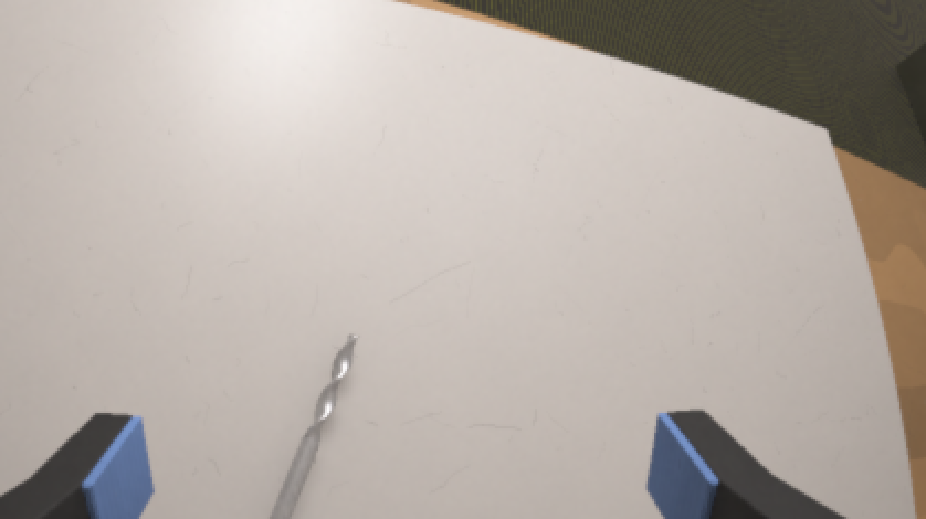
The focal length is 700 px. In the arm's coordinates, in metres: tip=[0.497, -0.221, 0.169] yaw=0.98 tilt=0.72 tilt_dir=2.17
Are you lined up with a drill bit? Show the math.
Drill bit: at (310, 442)
Where the gripper would land, going straight down: (301, 498)
Gap right in the picture ~ 0.001 m
Gap up in the picture ~ 0.017 m
Picture right, in the arm's axes = (cos(yaw), sin(yaw)) = (cos(0.98), sin(0.98)) = (0.557, 0.830)
Picture up, in the arm's axes = (-sin(yaw), cos(yaw)) = (-0.830, 0.557)
Move = gap right * picture right + gap up * picture up = 0.001 * (0.557, 0.830) + 0.017 * (-0.830, 0.557) = (-0.014, 0.010) m
New position = tip + move = (0.497, -0.221) + (-0.014, 0.010) = (0.483, -0.211) m
Length of the move = sqrt((-0.014)**2 + 0.010**2) = 0.017 m
Lined up (within 0.02 m)? 0.017 < 0.02, so yes
